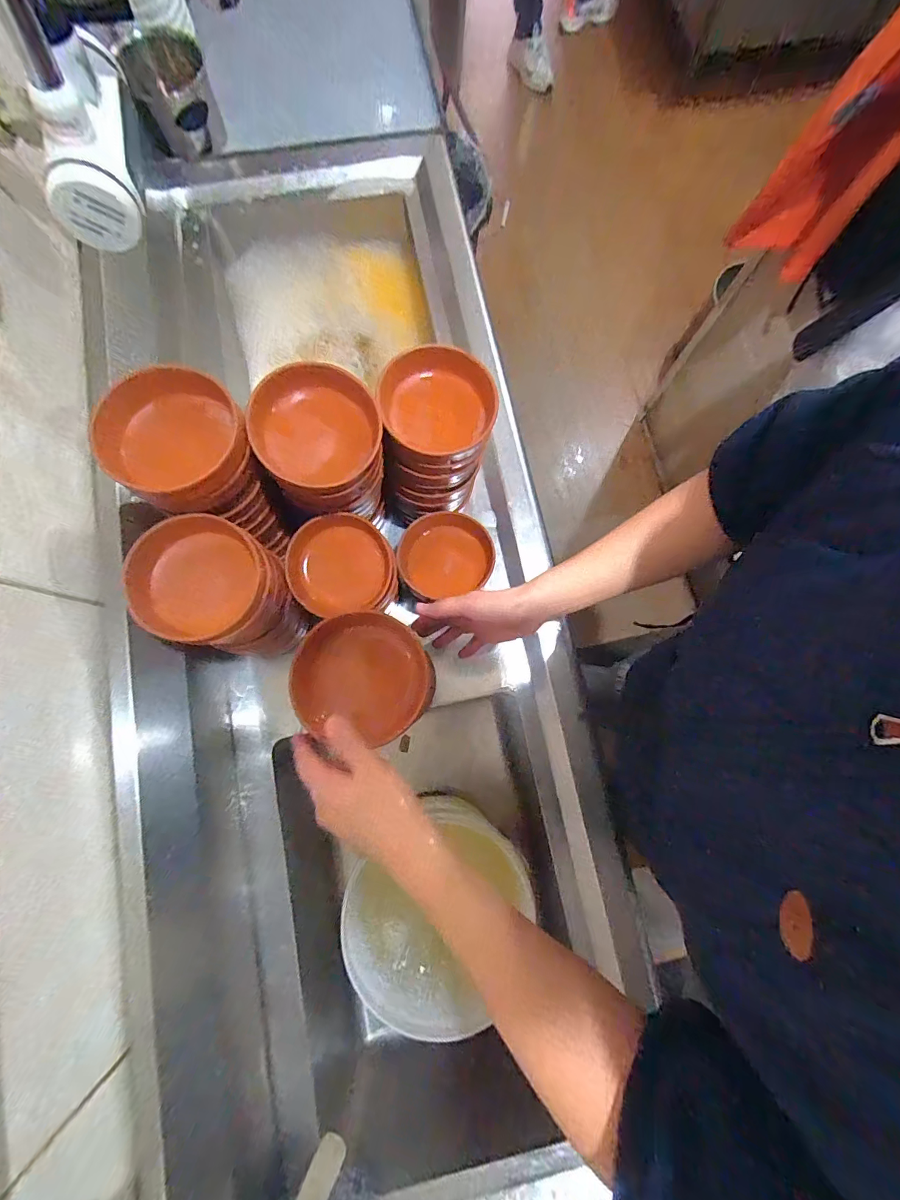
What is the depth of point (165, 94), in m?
0.65
